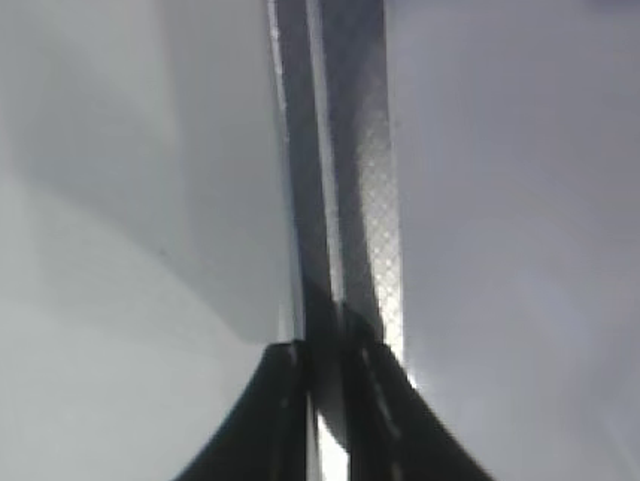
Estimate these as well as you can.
Q1. Guess how far the point at column 479, row 8 is from the lens. Measure in inches. Digits only.
A1. 5.3

Q2. Is the point at column 503, row 445 at a shallower depth than the point at column 45, row 112?
A2. No.

Q3. Find the depth of the point at column 502, row 277. Measure in inches. Digits only.
A3. 6.2

Q4. what's the real distance the point at column 502, row 277 to the point at column 45, row 112
Measure in inches. Digits only.
A4. 3.8

